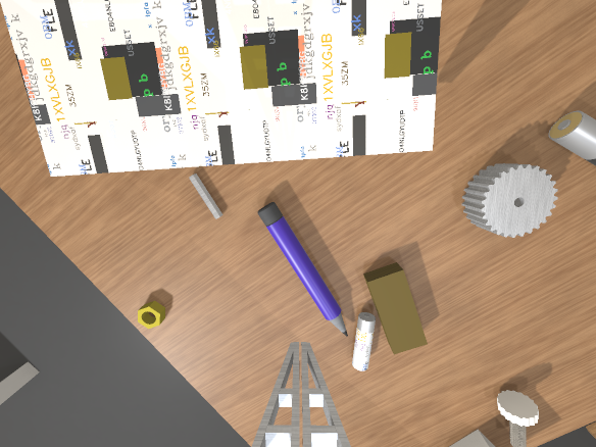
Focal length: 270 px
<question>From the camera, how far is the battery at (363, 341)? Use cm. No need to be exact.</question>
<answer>23 centimetres</answer>
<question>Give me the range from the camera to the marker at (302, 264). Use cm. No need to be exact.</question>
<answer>21 centimetres</answer>
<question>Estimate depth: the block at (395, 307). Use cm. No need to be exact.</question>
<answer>22 centimetres</answer>
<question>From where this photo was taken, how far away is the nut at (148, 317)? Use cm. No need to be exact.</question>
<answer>24 centimetres</answer>
